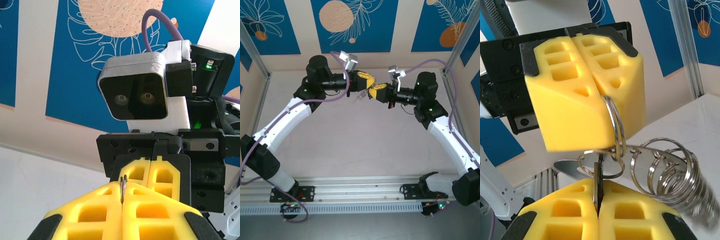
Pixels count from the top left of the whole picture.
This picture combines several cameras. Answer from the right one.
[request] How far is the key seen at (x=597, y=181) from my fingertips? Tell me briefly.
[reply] The Euclidean distance from the gripper fingertips to the key seen at (x=597, y=181) is 16 mm.
